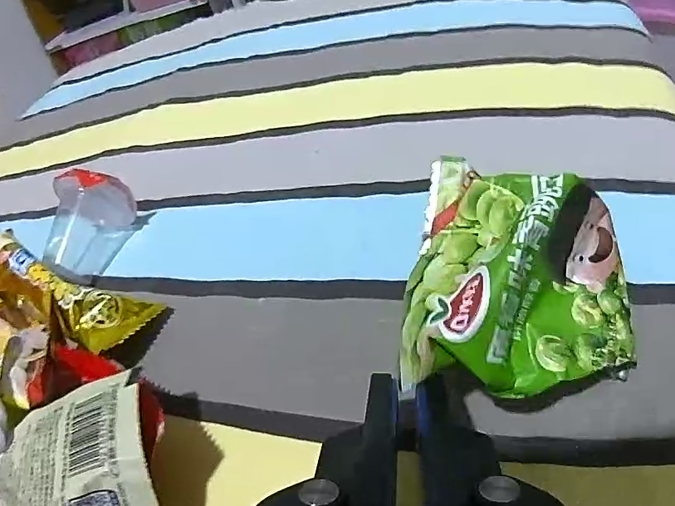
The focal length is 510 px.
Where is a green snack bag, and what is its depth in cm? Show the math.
Location: (516, 295)
Edge pixels: (511, 400), (538, 174)
Size in pixels = sqrt((538 - 511)^2 + (400 - 174)^2) = 228 px
Physical size: about 5.8 cm
Depth = focal length * physical size / size in pixels = 510 * 5.8 / 228 = 13.0 cm
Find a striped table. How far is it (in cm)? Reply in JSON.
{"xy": [369, 95], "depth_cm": 26.3}
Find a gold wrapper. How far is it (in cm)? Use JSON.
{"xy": [64, 300], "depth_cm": 16.6}
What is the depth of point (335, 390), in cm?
15.1
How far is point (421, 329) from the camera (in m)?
0.12
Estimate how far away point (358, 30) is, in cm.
33.1
